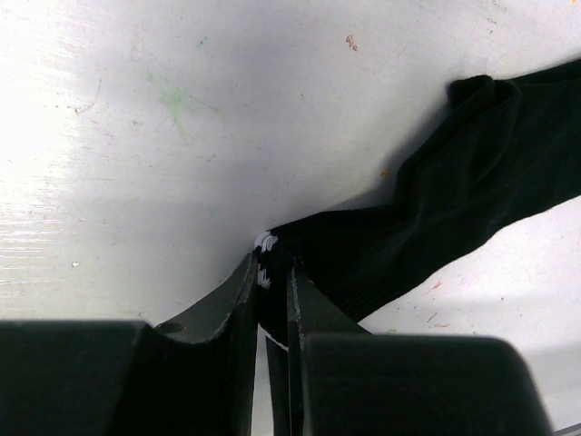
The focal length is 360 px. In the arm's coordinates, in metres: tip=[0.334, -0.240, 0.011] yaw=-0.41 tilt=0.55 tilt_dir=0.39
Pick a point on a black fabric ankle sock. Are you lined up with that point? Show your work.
Black fabric ankle sock: pixel (501, 161)
Going straight down, the gripper lands at: (275, 262)
Gap right in the picture ≈ 0.113 m
Gap up in the picture ≈ 0.032 m
Picture right, in the arm's axes = (cos(yaw), sin(yaw)) = (cos(-0.41), sin(-0.41)) = (0.917, -0.399)
Picture up, in the arm's axes = (-sin(yaw), cos(yaw)) = (0.399, 0.917)
Move = gap right · picture right + gap up · picture up = 0.113 · (0.917, -0.399) + 0.032 · (0.399, 0.917) = (0.116, -0.016) m
Goal = tip + move = (0.334, -0.240) + (0.116, -0.016) = (0.450, -0.256) m
Distance to move = √(0.116² + (-0.016)²) = 0.117 m
Lined up (within 0.02 m)? 0.117 ≥ 0.02, so no
